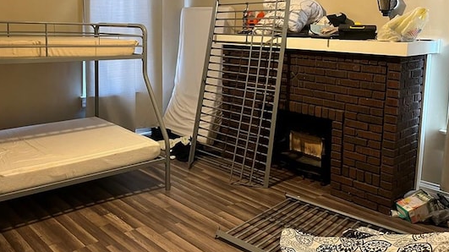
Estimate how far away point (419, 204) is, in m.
2.971
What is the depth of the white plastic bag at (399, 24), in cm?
294.7
